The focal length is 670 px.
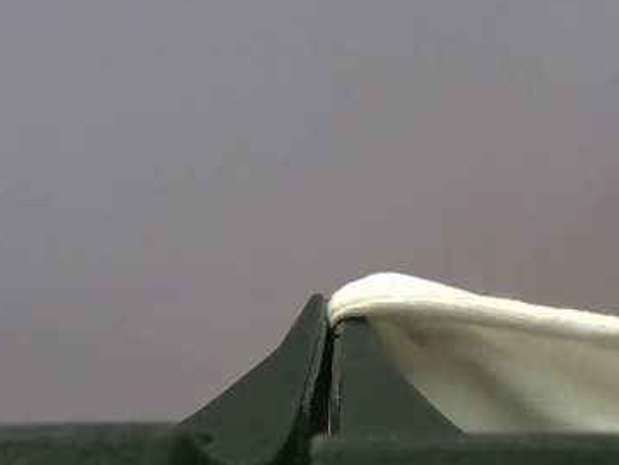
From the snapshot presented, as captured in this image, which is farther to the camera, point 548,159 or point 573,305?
point 573,305

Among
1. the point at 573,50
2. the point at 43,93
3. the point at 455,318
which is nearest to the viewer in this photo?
the point at 455,318

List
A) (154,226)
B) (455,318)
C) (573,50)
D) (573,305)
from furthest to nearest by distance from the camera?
(573,305) > (573,50) > (154,226) > (455,318)

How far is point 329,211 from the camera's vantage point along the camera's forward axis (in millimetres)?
759

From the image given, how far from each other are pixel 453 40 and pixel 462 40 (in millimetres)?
10

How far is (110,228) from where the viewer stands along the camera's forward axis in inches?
28.00

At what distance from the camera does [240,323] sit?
0.770m

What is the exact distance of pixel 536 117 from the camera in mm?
787

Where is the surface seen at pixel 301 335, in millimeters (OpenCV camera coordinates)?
(-1, 18, 120)

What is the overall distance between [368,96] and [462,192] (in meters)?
0.165

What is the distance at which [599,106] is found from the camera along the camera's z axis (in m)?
0.803

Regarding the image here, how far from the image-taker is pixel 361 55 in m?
0.722

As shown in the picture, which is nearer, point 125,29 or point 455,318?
point 455,318

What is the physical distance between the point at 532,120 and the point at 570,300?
251 mm

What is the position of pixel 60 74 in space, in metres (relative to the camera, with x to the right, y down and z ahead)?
(-0.239, -0.153, 0.664)

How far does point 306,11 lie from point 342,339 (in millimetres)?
633

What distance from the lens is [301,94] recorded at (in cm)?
71.9

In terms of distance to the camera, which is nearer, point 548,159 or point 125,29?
point 125,29

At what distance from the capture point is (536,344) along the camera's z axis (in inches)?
5.87

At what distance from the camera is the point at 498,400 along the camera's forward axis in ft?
0.499

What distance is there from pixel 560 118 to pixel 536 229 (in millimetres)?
141

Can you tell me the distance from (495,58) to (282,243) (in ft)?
1.061

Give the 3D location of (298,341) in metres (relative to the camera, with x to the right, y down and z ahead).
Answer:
(-0.002, 0.019, 0.117)
